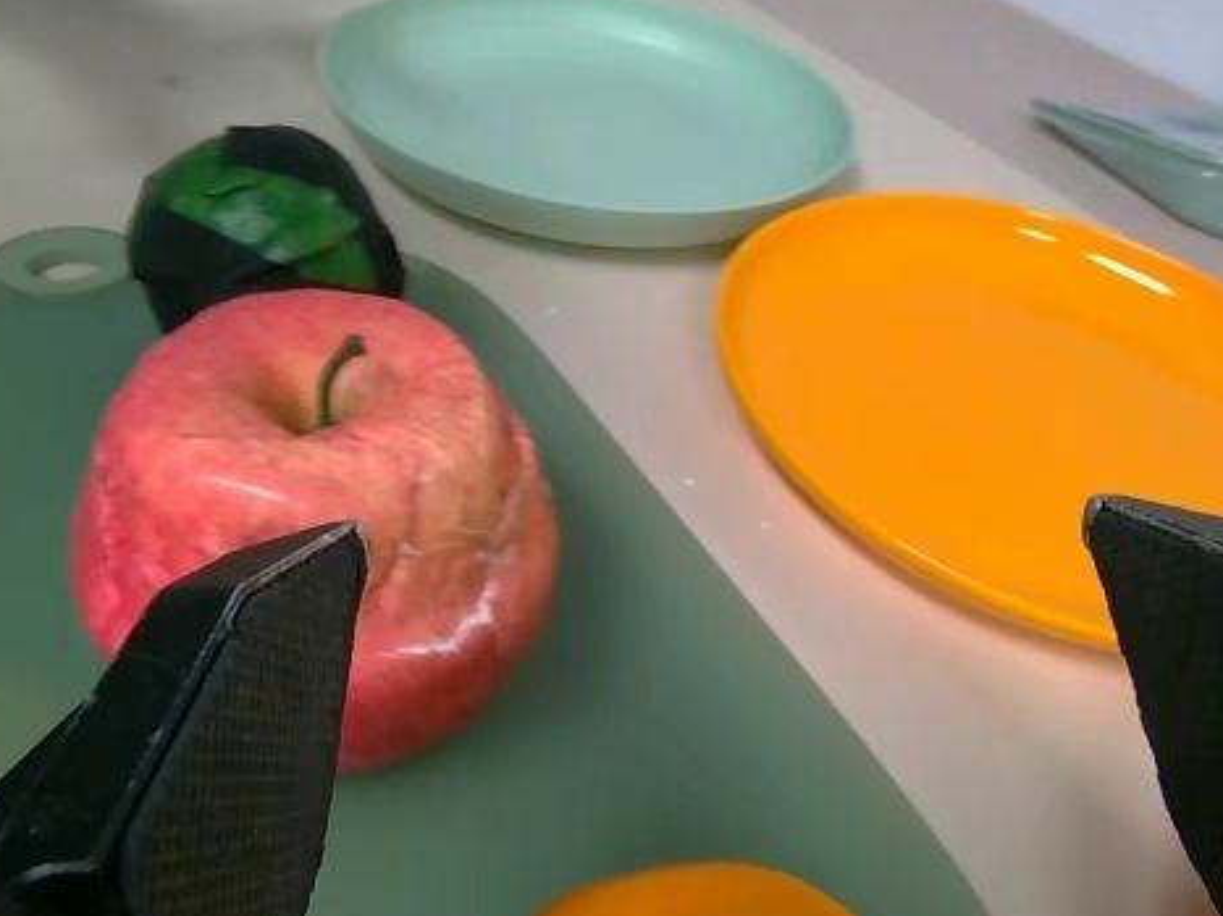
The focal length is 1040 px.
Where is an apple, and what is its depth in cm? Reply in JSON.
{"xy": [300, 408], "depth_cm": 16.7}
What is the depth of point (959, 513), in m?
0.266
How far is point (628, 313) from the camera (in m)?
0.313
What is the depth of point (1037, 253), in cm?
36.1
